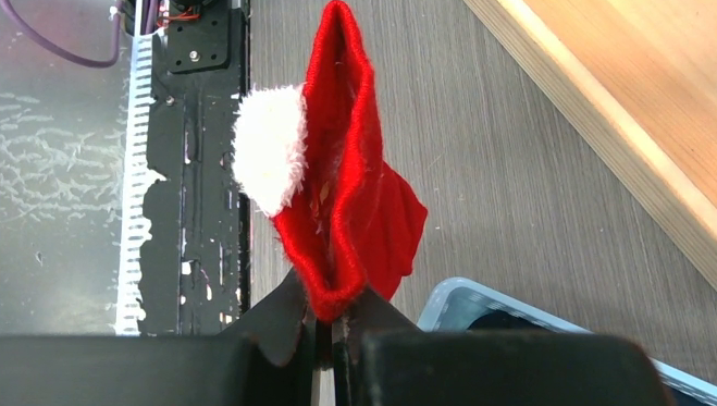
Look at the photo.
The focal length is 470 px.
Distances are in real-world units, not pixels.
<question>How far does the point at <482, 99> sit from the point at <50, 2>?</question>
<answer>52 centimeters</answer>
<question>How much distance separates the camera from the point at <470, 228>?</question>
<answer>41 centimeters</answer>
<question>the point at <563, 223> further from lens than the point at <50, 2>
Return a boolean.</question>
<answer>false</answer>
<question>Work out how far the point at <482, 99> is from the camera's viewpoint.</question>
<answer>43 centimeters</answer>
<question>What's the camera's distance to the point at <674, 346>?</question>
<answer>37 centimeters</answer>
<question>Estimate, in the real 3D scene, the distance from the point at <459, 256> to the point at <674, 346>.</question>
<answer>17 centimeters</answer>
